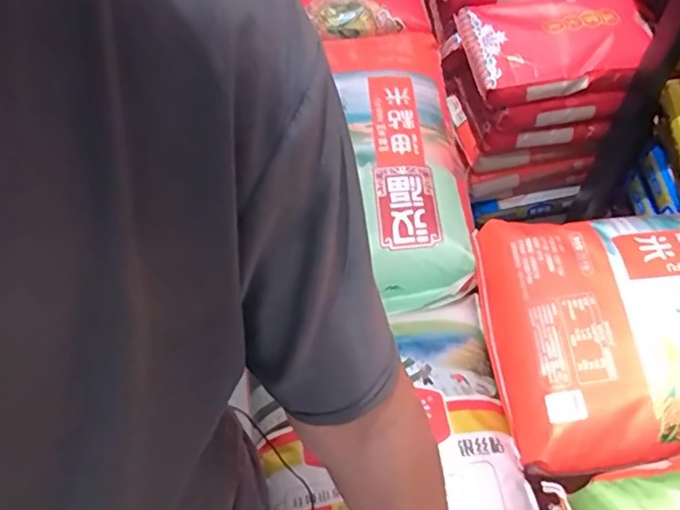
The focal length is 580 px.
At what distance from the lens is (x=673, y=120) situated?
3.826 ft

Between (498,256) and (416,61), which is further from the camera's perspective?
(416,61)

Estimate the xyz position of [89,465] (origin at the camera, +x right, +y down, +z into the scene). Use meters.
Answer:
(-0.108, 0.093, 0.266)

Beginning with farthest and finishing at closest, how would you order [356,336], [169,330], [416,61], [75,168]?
[416,61]
[356,336]
[169,330]
[75,168]

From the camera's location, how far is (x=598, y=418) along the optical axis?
2.283 ft

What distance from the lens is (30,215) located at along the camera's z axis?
0.677ft

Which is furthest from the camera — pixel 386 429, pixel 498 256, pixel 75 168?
pixel 498 256

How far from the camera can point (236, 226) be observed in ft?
0.811

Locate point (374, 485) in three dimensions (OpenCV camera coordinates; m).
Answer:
(0.027, 0.171, 0.422)

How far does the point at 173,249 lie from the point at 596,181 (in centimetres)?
158.4

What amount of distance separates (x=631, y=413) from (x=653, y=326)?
4.80 inches

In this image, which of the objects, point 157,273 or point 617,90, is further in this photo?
point 617,90

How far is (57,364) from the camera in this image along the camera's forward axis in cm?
23.2

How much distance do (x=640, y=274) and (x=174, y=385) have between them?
70.8cm

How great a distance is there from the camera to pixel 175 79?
0.213m

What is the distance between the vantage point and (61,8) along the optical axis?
19.5cm

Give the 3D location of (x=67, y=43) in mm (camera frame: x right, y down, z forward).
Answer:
(-86, -67, 197)

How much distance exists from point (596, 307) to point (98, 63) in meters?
0.706

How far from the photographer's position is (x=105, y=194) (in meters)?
0.217

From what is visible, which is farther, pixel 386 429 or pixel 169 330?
pixel 386 429

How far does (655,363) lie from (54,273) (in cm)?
71.3

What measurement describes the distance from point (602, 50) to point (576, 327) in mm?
798

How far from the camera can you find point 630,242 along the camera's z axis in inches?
31.22
